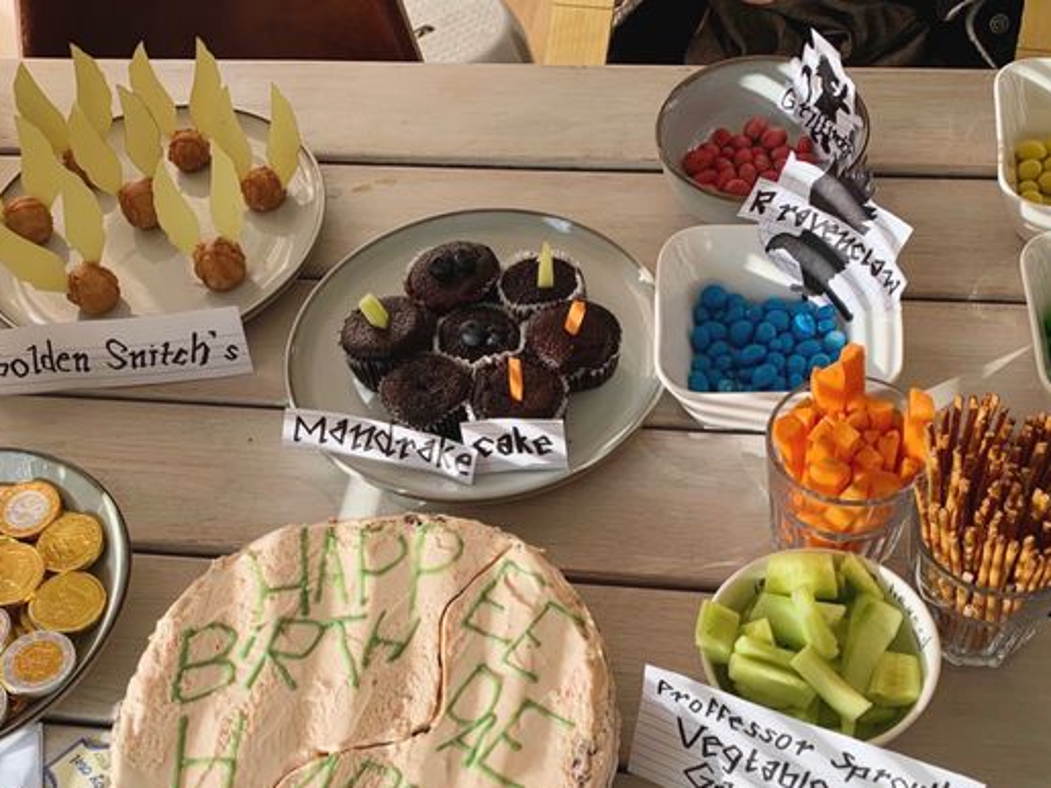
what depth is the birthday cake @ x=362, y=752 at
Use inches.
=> around 41.0 in
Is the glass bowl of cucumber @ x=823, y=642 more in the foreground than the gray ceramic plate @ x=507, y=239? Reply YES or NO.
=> YES
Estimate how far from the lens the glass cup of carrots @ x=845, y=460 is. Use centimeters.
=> around 109.6 cm
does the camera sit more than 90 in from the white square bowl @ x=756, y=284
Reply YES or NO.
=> NO
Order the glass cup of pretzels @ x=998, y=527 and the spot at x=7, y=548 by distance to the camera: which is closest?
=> the glass cup of pretzels @ x=998, y=527
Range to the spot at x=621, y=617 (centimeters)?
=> around 115.9 cm
